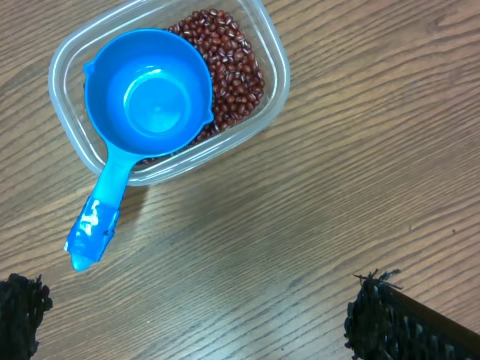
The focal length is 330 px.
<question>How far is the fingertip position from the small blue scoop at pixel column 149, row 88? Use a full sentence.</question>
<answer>The separation between the fingertips and the small blue scoop at pixel column 149, row 88 measures 0.202m.</answer>
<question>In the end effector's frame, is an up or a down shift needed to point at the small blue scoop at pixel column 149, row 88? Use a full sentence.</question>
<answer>In the gripper frame, the vertical direction toward the small blue scoop at pixel column 149, row 88 is up.</answer>
